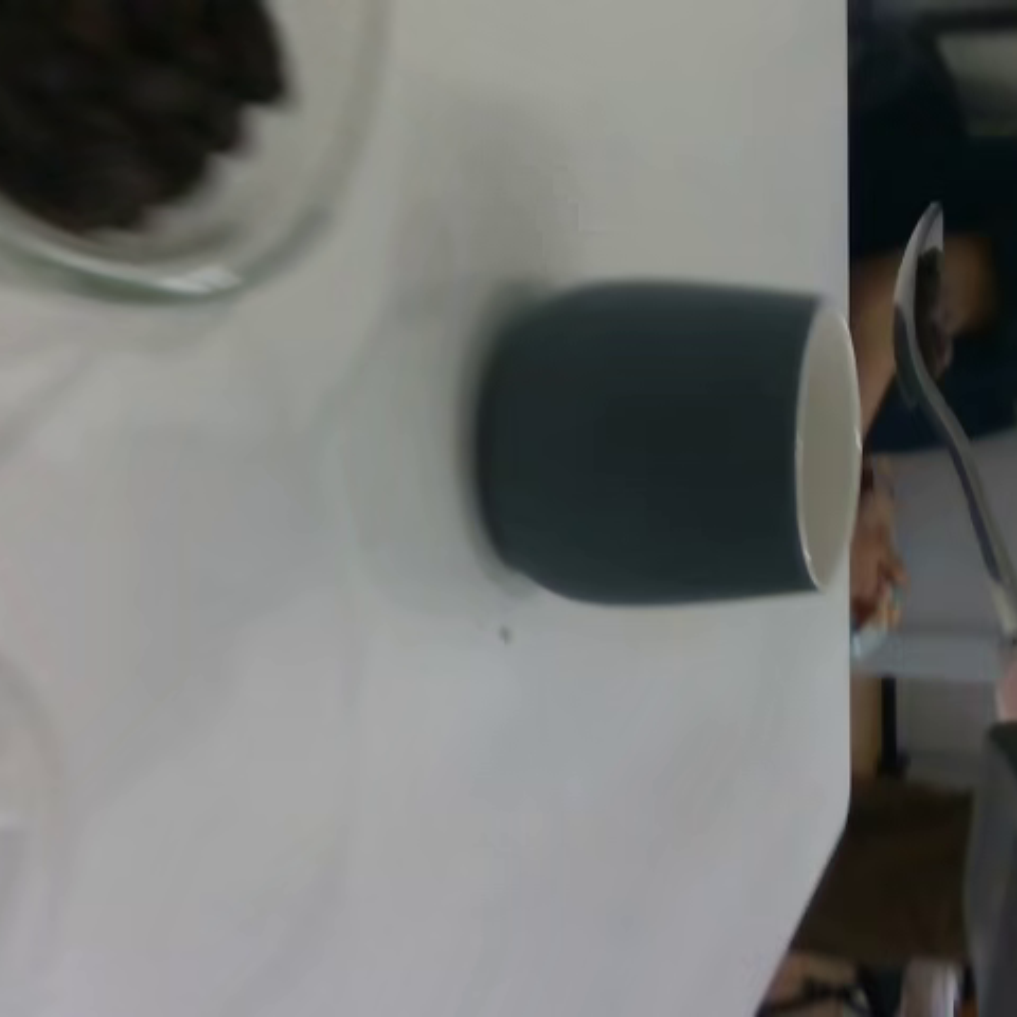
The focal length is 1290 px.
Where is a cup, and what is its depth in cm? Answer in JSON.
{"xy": [670, 429], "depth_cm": 31.8}
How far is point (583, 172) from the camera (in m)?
0.414
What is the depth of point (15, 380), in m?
0.206
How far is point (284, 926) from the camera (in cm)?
27.6
